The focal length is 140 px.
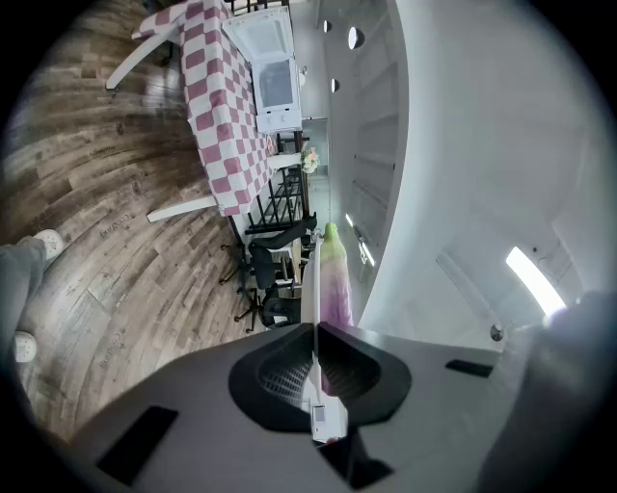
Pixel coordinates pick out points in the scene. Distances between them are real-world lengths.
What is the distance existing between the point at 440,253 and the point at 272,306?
9.881ft

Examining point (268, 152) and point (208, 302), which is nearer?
point (268, 152)

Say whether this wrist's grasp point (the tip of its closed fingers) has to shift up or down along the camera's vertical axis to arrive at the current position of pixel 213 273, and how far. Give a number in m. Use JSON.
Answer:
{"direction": "down", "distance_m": 0.201}

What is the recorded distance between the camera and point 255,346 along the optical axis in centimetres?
6.8

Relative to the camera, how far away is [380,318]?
370.1cm

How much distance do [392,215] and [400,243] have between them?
0.563 metres

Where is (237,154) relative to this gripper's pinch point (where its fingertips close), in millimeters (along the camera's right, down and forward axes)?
(-305, -443, 388)

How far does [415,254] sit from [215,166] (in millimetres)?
2926

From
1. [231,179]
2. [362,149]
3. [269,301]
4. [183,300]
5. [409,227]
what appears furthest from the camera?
[362,149]

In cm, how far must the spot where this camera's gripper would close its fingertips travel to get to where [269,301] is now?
165.7

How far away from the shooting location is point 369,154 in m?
4.006

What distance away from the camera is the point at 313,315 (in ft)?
0.354

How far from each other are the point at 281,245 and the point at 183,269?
108.0 cm

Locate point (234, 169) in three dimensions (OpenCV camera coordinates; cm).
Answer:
(-30.9, -32.7, 51.5)

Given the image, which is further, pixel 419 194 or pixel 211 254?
pixel 419 194

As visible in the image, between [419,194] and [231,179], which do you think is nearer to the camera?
[231,179]

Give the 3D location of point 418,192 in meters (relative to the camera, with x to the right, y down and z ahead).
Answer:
(1.457, -0.769, 1.610)

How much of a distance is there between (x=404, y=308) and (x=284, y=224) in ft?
12.057

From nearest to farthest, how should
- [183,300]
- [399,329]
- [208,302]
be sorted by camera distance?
1. [183,300]
2. [208,302]
3. [399,329]

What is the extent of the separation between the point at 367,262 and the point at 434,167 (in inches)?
141.05

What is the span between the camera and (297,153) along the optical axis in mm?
957

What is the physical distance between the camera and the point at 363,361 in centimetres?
6.0

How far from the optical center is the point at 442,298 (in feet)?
7.072

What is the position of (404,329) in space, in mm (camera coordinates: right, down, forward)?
(2505, 2149, 3180)

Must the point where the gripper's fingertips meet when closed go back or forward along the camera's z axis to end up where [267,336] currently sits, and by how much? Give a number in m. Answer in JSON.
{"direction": "back", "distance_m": 0.029}

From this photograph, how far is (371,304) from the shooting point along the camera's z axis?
325.1cm

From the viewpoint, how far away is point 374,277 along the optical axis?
8.820ft
